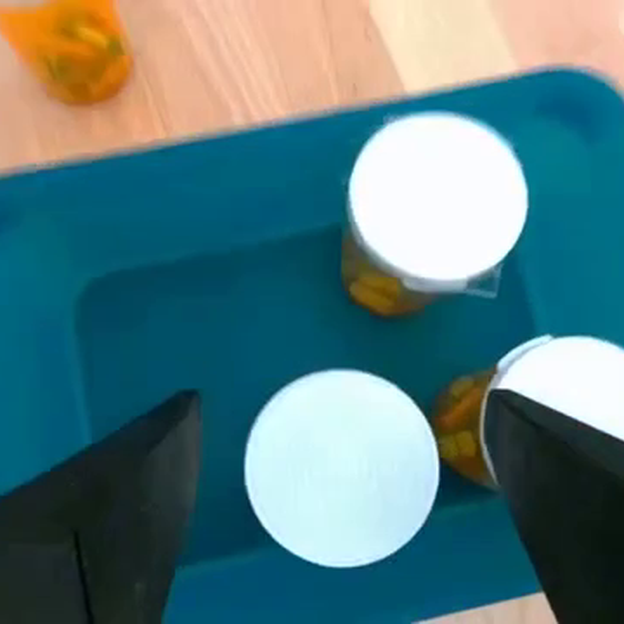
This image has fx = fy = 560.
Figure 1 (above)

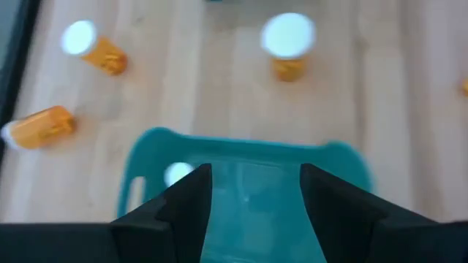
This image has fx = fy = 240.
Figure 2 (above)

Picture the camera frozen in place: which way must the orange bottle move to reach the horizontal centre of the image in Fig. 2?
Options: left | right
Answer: right
